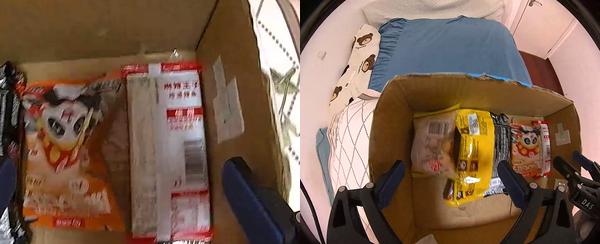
What's the depth to the red-and-white pack at (174, 137)?
A: 134 mm
B: 191 mm
=> B
What depth does the camera see the open cardboard box at (52, 10) at?
A: 189 mm
B: 64 mm
C: 132 mm
D: 92 mm
=> C
What's the spatial distance between the red-and-white pack at (174, 137) and the orange panda bag at (66, 137)?
A: 72 mm
B: 101 mm
=> A
Depth estimate for the orange panda bag at (66, 137), please.
A: 114 mm
B: 170 mm
C: 253 mm
=> B
Tell me the distance from the viewpoint to point (16, 209).
A: 175 mm
B: 332 mm
=> A
From where this photo was taken, how far away is point (175, 222)?
A: 184 mm
B: 53 mm
C: 121 mm
D: 80 mm
=> A
How far would I have to move to get from the open cardboard box at (52, 10) to point (66, 142) in a straight line?
A: 42 mm
B: 81 mm
C: 22 mm
=> B
Which one's further back, point (94, 86) or point (251, 188)?
A: point (94, 86)
B: point (251, 188)
=> A
